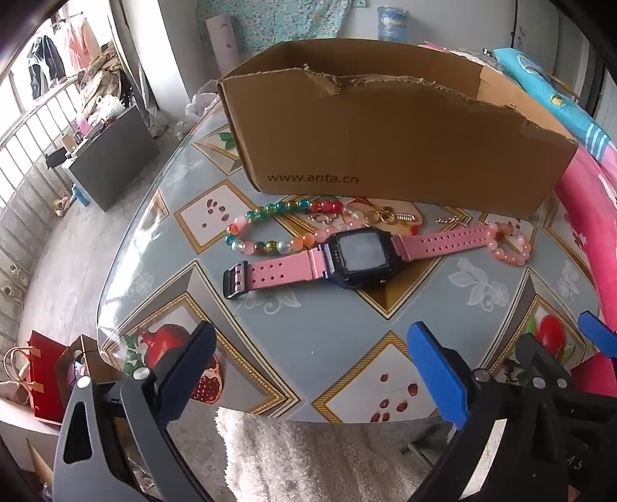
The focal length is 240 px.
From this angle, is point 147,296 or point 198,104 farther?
point 198,104

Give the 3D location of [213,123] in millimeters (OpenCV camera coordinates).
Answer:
(-153, -220, 315)

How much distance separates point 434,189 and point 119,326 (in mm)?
299

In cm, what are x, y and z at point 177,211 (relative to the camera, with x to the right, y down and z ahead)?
(-13.5, -5.1, 21.4)

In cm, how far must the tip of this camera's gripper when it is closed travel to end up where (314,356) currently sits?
2.6

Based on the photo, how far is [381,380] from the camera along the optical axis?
0.125 metres

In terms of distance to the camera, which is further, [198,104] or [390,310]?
[198,104]

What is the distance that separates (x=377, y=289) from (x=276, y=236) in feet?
0.287

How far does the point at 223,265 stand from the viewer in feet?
0.578

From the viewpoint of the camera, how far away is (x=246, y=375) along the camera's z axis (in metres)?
0.134

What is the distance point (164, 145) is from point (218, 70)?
0.839 metres

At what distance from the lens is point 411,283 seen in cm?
15.6

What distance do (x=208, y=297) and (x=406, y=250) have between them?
0.489 feet

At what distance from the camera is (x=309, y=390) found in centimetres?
12.7

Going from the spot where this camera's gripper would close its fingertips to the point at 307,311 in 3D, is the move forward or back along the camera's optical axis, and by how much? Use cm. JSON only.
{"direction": "forward", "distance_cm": 2.3}

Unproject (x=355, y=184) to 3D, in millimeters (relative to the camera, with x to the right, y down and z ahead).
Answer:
(38, -63, 185)

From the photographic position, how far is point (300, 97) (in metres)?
0.123

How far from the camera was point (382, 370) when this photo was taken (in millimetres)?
129

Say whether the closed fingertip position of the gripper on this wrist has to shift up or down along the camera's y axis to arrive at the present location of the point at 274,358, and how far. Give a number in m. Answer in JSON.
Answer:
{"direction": "down", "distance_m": 0.027}

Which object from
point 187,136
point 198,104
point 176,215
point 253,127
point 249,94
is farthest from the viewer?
point 198,104

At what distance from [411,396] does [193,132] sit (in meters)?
0.433

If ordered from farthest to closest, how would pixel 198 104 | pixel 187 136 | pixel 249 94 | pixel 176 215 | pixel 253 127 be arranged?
1. pixel 198 104
2. pixel 187 136
3. pixel 176 215
4. pixel 253 127
5. pixel 249 94

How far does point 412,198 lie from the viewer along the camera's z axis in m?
0.188

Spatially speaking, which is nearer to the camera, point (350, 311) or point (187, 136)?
point (350, 311)

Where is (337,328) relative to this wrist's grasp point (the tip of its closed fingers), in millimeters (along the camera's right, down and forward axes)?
(18, 8, 15)

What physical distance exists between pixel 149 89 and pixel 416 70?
1899mm

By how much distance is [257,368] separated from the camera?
0.446 feet
